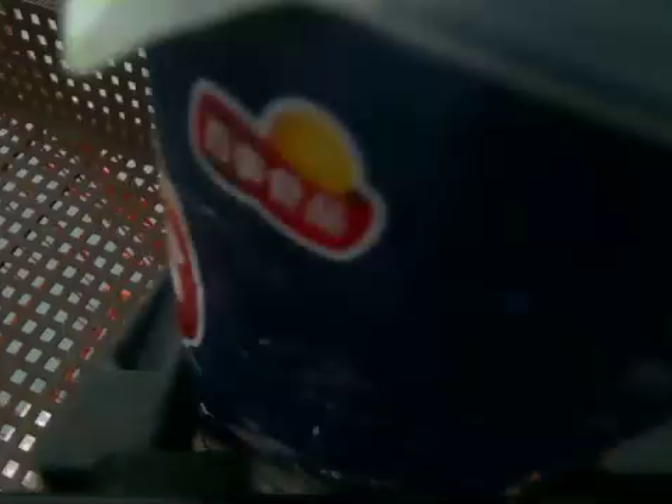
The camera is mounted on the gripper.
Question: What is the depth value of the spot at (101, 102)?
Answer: 262mm

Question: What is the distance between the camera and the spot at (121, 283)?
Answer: 232mm

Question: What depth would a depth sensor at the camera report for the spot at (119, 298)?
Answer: 229mm

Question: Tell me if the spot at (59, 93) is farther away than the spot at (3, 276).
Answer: yes

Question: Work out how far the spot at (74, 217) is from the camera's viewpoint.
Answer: 244mm

